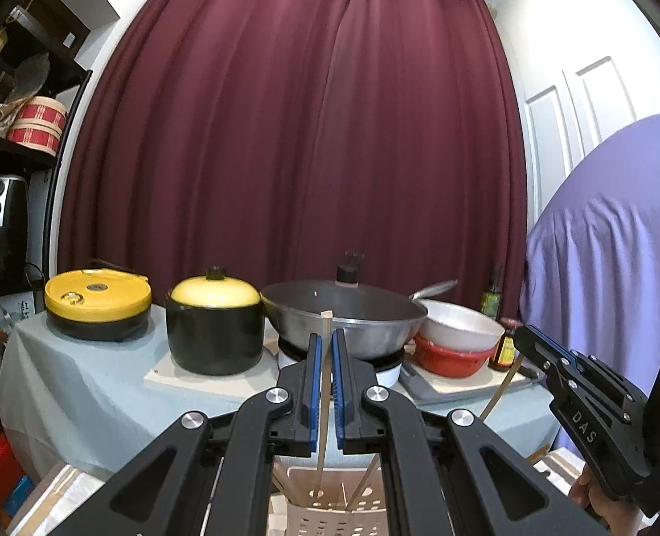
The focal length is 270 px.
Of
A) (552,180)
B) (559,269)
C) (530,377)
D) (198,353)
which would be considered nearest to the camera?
(198,353)

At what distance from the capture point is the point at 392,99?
32.86 inches

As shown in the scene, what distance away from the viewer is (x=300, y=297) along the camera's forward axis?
1.640 ft

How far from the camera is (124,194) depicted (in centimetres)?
74.7

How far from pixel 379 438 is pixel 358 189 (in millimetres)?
844

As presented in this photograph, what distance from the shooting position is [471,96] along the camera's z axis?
0.842 meters

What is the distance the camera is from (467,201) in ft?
3.007

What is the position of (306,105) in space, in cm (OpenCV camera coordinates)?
(-7.7, -55.3, 81.1)

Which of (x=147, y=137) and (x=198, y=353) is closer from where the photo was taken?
(x=198, y=353)

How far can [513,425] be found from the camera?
39.8cm

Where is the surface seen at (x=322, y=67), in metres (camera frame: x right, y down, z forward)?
(-0.024, -0.700, 0.765)

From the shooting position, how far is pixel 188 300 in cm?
44.8

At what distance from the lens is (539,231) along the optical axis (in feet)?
2.473

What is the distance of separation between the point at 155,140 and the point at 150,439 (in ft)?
3.012

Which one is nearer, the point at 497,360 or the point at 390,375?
the point at 390,375

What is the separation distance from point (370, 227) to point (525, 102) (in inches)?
38.85

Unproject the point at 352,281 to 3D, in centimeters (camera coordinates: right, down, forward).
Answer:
(4.4, 2.7, 53.7)

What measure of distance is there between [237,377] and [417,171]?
0.836 meters

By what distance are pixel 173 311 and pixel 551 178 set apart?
1.259m

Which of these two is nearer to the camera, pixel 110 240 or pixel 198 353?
pixel 198 353

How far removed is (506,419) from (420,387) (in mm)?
216

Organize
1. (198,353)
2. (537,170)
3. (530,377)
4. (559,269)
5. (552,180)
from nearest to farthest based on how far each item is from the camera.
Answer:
(198,353)
(530,377)
(559,269)
(552,180)
(537,170)

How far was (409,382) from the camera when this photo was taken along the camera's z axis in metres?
0.509
